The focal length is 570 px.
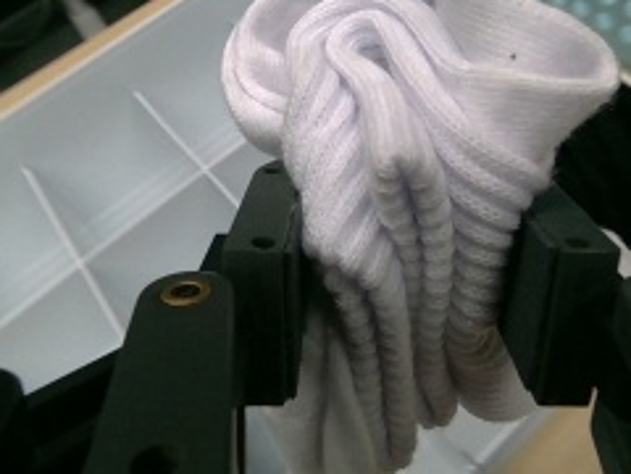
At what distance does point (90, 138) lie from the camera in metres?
0.29

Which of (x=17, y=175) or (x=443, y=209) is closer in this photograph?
(x=443, y=209)

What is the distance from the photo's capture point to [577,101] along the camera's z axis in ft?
0.26

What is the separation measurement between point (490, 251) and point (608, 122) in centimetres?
11.4

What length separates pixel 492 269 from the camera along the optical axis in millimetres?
91

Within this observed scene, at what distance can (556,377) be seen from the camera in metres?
0.08

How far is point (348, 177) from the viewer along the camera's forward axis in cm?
8.8

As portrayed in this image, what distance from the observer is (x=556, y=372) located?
0.08m

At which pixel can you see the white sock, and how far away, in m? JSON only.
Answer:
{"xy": [419, 114], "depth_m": 0.087}

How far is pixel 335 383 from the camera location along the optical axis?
0.312ft

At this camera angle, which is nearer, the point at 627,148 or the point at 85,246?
the point at 627,148

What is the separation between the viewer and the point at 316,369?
0.10m

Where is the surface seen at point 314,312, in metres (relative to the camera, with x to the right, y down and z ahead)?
(0.000, 0.012, 0.093)

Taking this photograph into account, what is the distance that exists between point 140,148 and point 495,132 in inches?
9.84

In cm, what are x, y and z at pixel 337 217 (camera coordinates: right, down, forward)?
(0.4, -0.3, 8.7)

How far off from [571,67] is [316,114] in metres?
0.04

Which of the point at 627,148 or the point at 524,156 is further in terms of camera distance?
the point at 627,148
